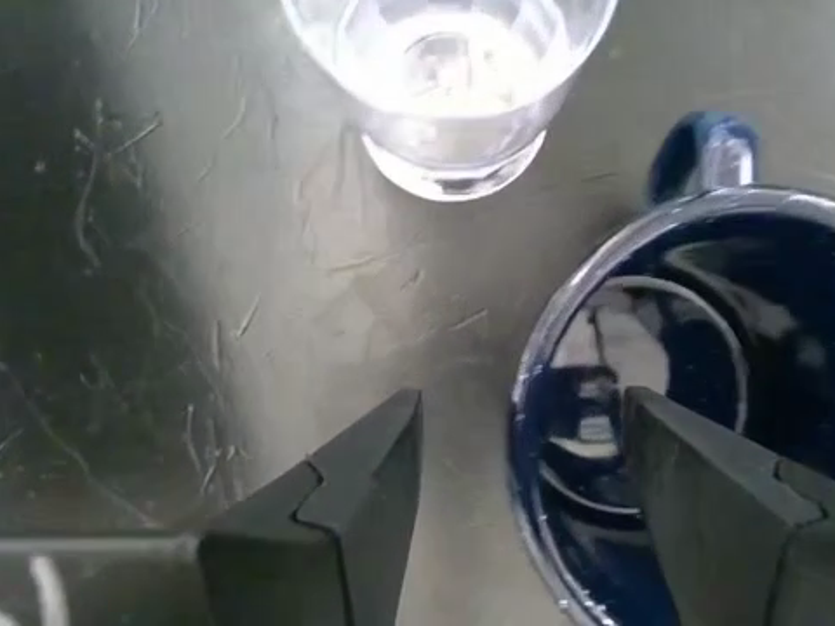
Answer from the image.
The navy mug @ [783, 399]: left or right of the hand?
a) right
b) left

a)

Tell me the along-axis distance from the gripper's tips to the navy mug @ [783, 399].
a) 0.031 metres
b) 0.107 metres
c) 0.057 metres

c)

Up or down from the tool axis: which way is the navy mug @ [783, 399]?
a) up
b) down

b)

